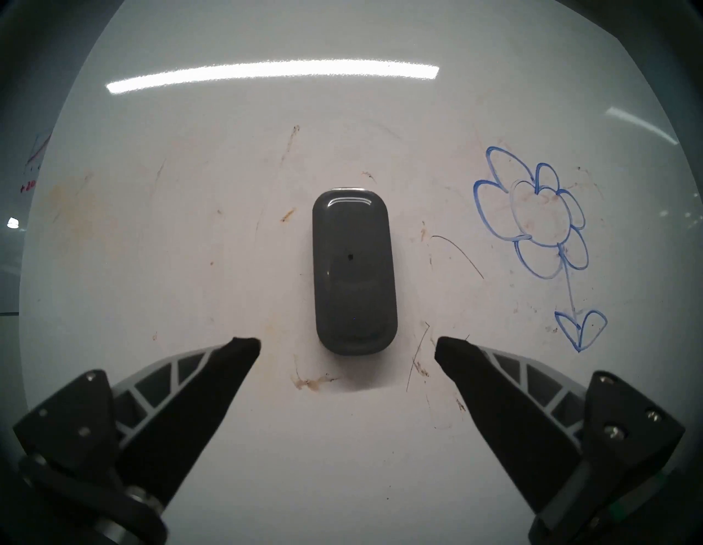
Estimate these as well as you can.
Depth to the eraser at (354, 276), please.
7.7 inches

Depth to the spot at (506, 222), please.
9.9 inches

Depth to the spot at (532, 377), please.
2.6 inches

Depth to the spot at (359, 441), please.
7.7 inches

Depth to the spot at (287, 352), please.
7.9 inches

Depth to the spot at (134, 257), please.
7.8 inches

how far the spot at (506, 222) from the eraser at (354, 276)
6.7 inches

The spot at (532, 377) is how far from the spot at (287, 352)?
6.7 inches

